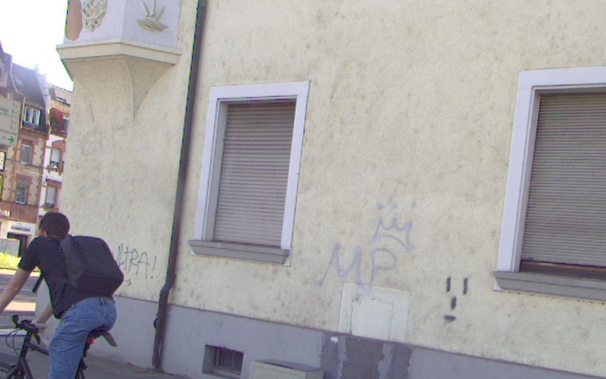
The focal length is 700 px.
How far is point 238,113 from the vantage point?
9138 millimetres

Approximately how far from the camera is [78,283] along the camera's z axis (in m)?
4.19

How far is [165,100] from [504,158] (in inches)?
188

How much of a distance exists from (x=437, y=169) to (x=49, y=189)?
67.0 meters

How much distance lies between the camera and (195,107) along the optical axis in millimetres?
9316

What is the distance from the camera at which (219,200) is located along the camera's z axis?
9.08 meters

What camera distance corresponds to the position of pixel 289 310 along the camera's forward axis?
8011 millimetres

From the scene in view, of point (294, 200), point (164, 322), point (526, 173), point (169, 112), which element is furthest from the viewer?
point (169, 112)

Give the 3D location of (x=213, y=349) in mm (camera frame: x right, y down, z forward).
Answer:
(-1125, 1921, 8599)

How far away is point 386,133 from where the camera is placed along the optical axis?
7.67 m

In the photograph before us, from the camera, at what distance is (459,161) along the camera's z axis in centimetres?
714

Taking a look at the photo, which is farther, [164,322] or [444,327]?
[164,322]

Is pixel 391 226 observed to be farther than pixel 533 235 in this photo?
Yes

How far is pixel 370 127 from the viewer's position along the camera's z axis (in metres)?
7.81

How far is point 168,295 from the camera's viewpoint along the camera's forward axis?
891cm

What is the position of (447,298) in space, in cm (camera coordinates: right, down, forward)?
(148, 107, 698)

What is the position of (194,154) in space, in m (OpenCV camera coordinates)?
(-1.40, -0.42, 9.21)

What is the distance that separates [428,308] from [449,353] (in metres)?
0.50

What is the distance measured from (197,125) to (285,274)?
2.37 metres

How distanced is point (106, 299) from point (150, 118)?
18.6ft

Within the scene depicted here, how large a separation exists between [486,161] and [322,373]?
2.77m

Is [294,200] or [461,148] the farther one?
[294,200]

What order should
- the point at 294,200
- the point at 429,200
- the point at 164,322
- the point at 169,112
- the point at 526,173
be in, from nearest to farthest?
the point at 526,173 < the point at 429,200 < the point at 294,200 < the point at 164,322 < the point at 169,112
